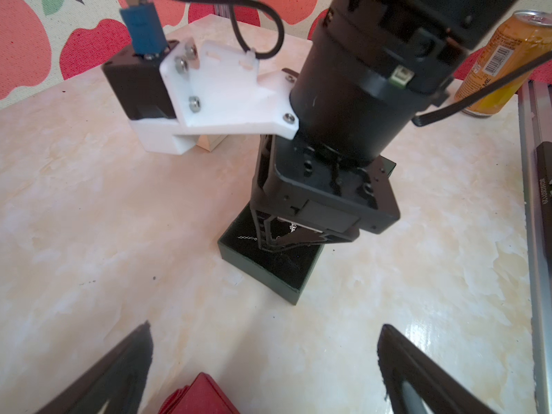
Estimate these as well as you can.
The spot at pixel <432, 286>: less than 130 mm from camera? True or false?
Answer: False.
Checking: how far is the spot at pixel <42, 147> from my camera right now?
Answer: Around 302 mm.
How far does the spot at pixel <102, 366> lie from the point of view of this shot?
Answer: Around 69 mm.
Determine whether the spot at pixel <214, 400> or the spot at pixel <515, 33> is closer to the camera.
Answer: The spot at pixel <214, 400>.
Estimate depth: the spot at pixel <365, 68>.
Answer: Around 87 mm.
What depth does the camera see the spot at pixel <89, 122> at?
Answer: Around 335 mm.
Tell me how far it is between the spot at pixel <432, 286> and the spot at pixel <89, 122>.
Answer: Around 478 mm.
Measure how far the spot at pixel <214, 400> and the spot at pixel <42, 147> are from each other.
Answer: Around 376 mm.
